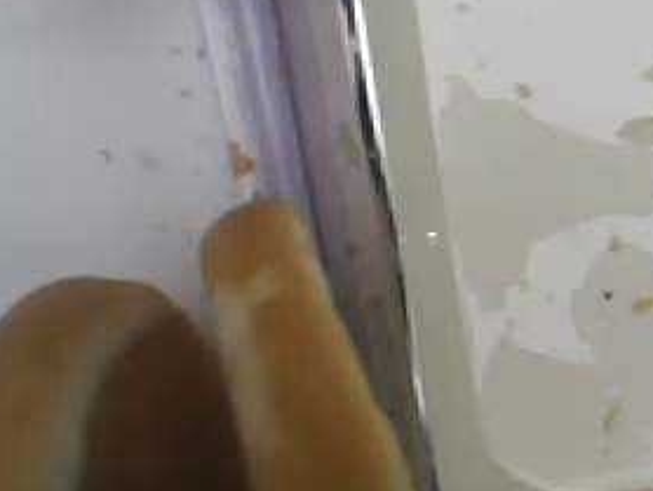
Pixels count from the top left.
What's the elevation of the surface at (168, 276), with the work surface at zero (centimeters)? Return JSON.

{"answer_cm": 0}

